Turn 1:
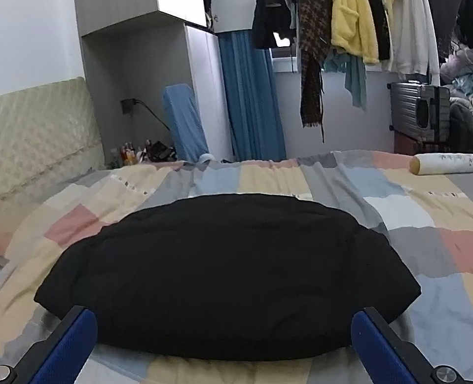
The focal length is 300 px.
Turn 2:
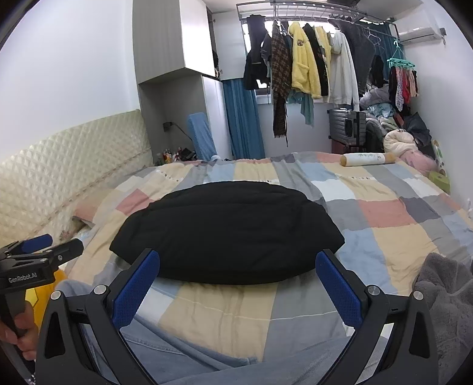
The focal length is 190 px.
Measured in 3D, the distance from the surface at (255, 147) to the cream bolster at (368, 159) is 1.641 meters.
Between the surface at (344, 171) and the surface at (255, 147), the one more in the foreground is the surface at (344, 171).
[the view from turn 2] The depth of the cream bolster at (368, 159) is 0.848 meters.
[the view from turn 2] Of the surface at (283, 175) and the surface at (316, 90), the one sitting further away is the surface at (316, 90).
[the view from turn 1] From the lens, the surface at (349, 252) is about 0.394 meters away.
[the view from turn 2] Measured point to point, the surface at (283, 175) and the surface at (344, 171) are 0.327 meters apart.
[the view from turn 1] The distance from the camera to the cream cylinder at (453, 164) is 0.862 meters.
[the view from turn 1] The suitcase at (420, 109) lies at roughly 1.688 meters from the camera.
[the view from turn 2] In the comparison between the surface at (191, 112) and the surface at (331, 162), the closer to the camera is the surface at (331, 162).
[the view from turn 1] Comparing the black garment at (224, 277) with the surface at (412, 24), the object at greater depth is the surface at (412, 24).
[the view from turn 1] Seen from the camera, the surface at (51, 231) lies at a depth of 0.712 meters.
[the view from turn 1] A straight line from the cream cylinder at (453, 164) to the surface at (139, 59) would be 1.654 meters long.
